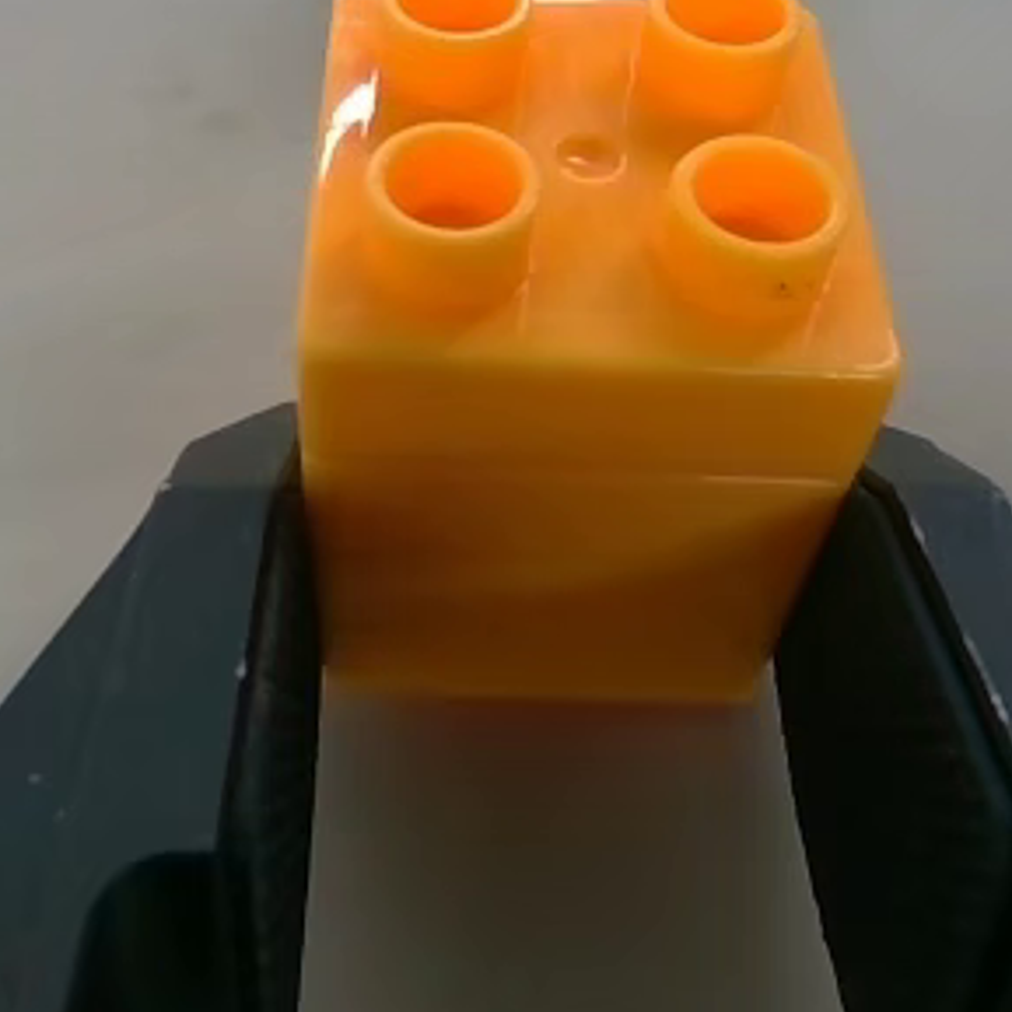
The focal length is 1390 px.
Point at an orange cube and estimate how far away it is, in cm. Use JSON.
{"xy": [597, 337], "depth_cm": 7.6}
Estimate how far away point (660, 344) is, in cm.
7.6
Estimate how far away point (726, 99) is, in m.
0.08
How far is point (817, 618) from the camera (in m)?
0.09
